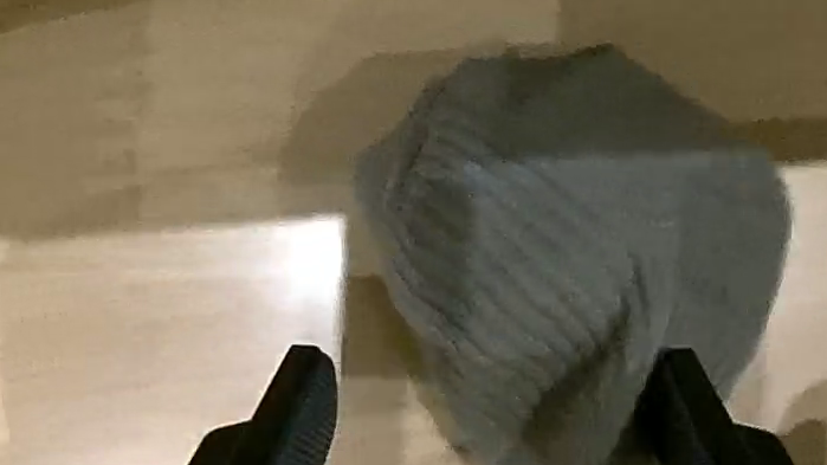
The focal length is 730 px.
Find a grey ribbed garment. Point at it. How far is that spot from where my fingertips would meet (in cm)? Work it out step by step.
Where the fingertips would meet: at (489, 354), depth ≈ 13.1 cm
Grey ribbed garment: at (563, 217), depth ≈ 11.7 cm
Forward = object depth - fingertip depth = 11.7 - 13.1 = -1.4 cm
Right of the fingertips ≈ 1.2 cm
Down from the fingertips ≈ -2.6 cm
Distance = √(forward² + right² + down²) = √((-1.4)² + 1.2² + (-2.6)²) = 3.2 cm
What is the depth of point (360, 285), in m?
0.152
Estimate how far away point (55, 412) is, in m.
0.143
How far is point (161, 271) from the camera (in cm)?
14.9
